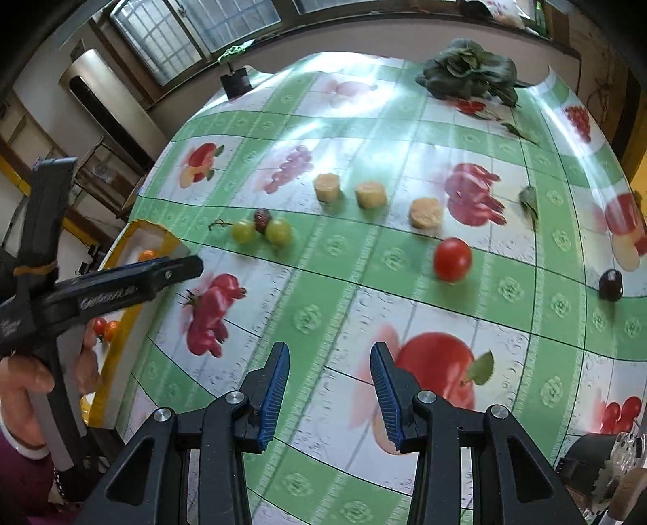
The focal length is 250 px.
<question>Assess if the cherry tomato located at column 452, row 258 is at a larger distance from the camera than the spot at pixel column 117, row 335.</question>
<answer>No</answer>
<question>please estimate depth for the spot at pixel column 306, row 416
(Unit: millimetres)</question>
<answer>165</answer>
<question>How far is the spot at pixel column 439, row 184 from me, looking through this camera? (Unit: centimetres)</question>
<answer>21.3</answer>
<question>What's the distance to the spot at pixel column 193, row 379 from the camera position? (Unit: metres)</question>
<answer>0.206</answer>
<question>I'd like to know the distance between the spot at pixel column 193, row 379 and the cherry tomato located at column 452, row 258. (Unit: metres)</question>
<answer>0.247</answer>
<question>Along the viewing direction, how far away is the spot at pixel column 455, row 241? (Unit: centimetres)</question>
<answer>16.0</answer>
